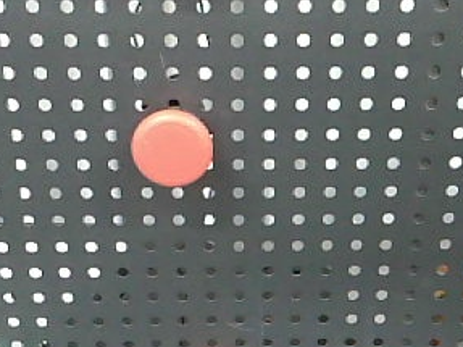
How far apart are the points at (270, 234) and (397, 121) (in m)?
0.089
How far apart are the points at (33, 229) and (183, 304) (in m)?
0.090
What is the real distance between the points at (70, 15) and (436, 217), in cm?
20.9
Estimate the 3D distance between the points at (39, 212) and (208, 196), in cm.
8.9
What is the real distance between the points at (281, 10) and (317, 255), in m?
0.131
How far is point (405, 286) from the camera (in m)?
0.436
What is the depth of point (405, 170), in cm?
40.5
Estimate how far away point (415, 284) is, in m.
0.435
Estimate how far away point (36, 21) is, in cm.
37.3
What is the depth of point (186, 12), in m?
0.371
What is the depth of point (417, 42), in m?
0.377
